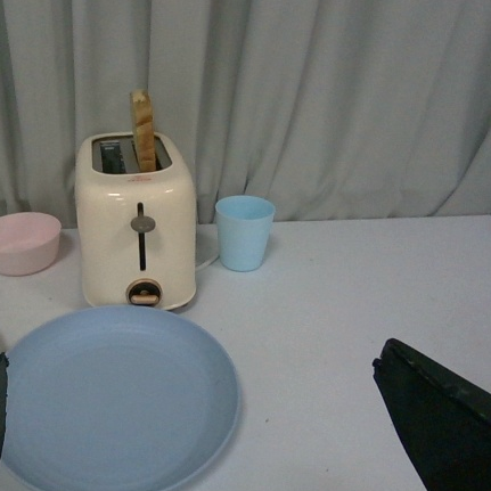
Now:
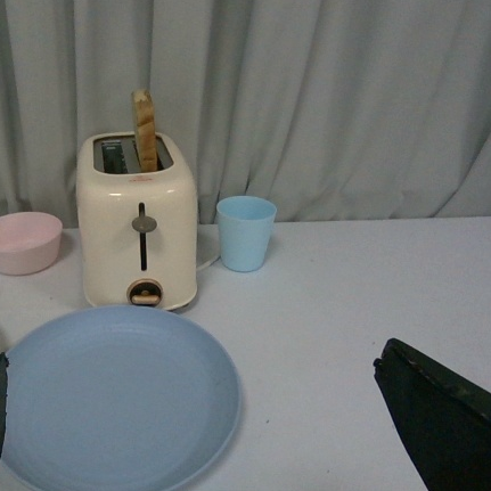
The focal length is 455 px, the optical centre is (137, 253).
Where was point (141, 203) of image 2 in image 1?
[140, 203]
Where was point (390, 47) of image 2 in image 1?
[388, 46]
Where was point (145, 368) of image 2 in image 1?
[144, 368]
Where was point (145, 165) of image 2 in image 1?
[143, 165]
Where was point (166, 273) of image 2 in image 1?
[165, 273]
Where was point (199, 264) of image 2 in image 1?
[198, 264]
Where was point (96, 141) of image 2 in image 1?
[94, 142]
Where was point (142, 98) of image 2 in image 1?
[141, 98]
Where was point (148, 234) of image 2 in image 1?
[147, 234]
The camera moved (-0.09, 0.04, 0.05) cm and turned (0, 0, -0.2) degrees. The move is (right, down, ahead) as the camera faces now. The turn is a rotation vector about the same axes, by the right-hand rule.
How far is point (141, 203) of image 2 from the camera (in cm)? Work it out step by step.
Match in image 1: (140, 203)
Lens distortion: small
With the camera's turn undone = (140, 203) rotated by (0, 0, 0.2) degrees = (140, 203)
Shift in x = 140 - 141 = -1 px, too small to triangulate
Depth ~ 46.1 cm
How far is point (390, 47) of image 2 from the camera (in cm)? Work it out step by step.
Match in image 1: (388, 46)
Lens distortion: small
With the camera's turn undone = (388, 46) rotated by (0, 0, 0.2) degrees = (389, 47)
Shift in x = 389 - 390 = -1 px, too small to triangulate
Depth ~ 57.6 cm
